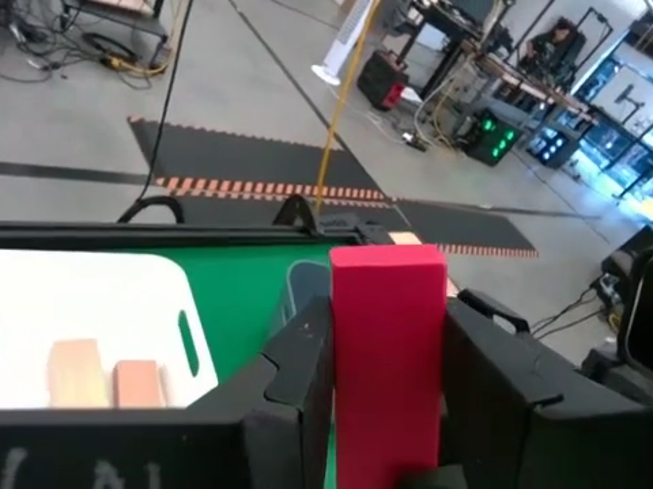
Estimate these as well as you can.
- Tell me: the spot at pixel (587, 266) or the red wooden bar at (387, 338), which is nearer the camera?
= red wooden bar at (387, 338)
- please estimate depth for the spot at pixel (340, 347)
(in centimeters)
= 9.7
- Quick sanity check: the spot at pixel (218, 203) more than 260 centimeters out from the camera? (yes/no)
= No
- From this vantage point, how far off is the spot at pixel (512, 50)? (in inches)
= 164.7
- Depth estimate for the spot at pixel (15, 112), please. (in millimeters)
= 1739
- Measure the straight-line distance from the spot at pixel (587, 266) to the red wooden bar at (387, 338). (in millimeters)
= 4116
